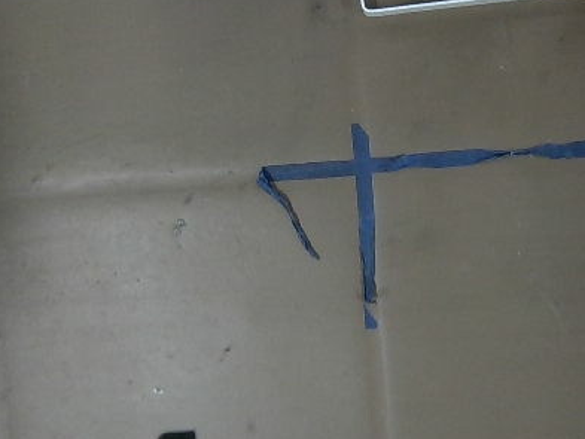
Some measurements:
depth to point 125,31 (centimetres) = 43.6
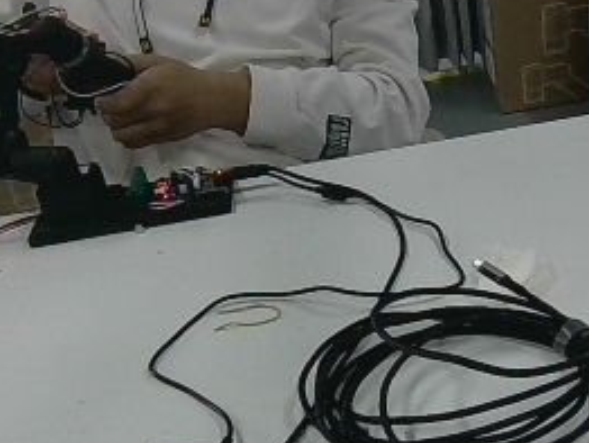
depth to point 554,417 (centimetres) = 64.8
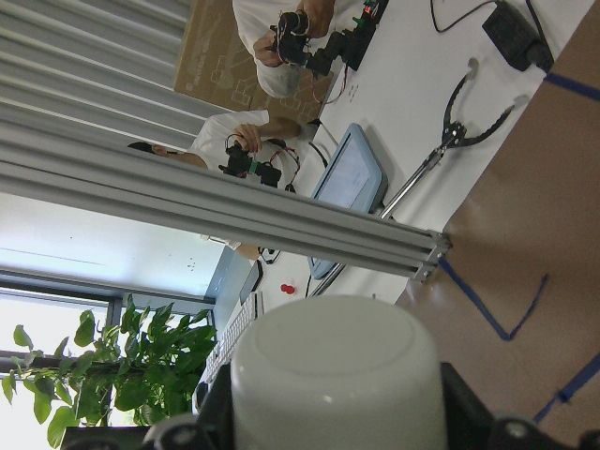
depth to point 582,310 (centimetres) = 39.9
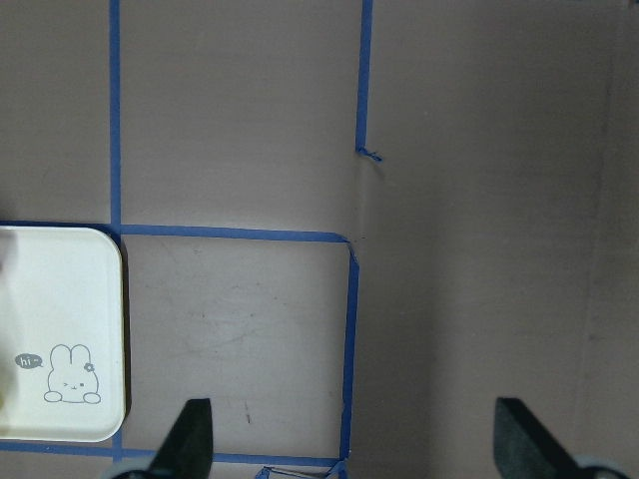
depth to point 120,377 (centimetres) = 48.1
